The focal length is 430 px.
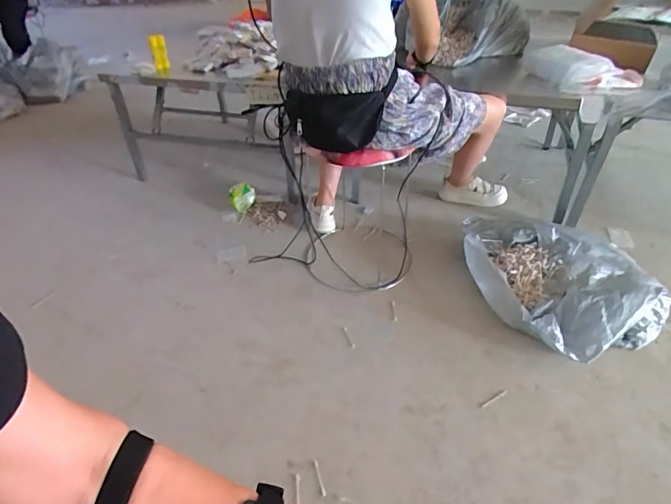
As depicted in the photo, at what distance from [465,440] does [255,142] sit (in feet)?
4.017

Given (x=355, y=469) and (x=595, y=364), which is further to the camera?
(x=595, y=364)

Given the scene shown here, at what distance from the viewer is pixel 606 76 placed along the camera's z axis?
3.946ft

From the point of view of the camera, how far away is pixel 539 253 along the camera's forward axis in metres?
1.262

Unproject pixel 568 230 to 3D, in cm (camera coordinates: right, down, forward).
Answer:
(71.8, -6.5, 131.3)

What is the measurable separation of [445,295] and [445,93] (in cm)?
57.0

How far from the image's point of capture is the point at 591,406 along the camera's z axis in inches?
37.99

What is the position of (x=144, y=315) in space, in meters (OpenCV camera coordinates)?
(-0.572, 0.191, 1.275)

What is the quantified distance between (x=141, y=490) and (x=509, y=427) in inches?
34.12

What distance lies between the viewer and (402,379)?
1.050m

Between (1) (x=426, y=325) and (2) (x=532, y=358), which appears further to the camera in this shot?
(1) (x=426, y=325)

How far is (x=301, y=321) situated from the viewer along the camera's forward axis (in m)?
1.233

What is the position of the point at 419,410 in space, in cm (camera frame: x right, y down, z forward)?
(19.6, 36.9, 98.9)

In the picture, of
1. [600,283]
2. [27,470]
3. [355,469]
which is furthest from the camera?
[600,283]

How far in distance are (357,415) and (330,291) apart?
404 mm

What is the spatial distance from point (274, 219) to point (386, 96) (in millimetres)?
745

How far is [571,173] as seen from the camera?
1.415m

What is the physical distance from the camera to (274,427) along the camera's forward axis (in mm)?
991

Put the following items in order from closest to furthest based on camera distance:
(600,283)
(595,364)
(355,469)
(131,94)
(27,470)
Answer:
(27,470) → (355,469) → (595,364) → (600,283) → (131,94)

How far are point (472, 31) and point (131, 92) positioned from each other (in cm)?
129.0

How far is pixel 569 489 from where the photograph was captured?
0.846 m

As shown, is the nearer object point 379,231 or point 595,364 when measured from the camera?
point 595,364

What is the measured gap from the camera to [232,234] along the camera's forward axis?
1.531m
